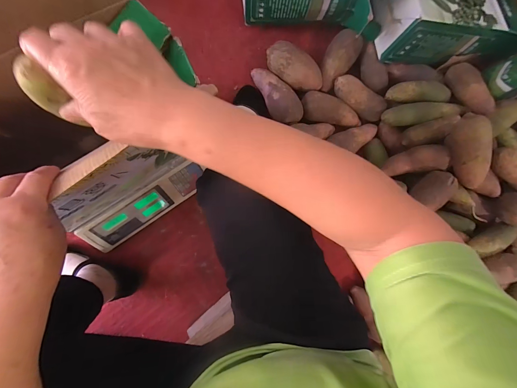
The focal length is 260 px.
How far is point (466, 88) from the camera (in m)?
0.644
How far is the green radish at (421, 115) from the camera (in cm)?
66.9
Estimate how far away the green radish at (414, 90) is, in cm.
68.2
